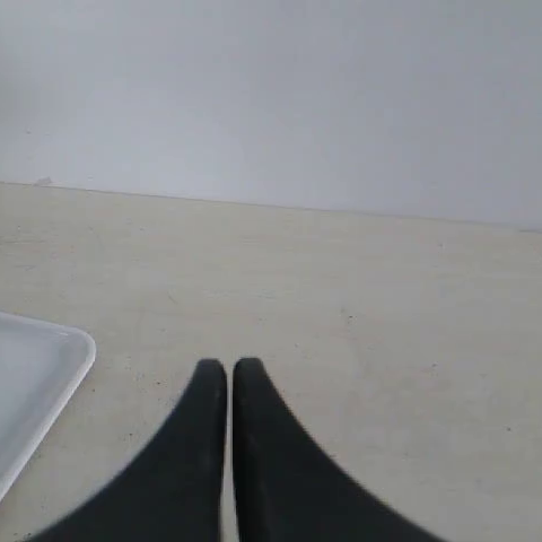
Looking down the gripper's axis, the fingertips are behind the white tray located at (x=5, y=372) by 231 mm.
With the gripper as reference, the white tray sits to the left.
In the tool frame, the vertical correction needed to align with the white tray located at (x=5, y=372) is 142 mm down.
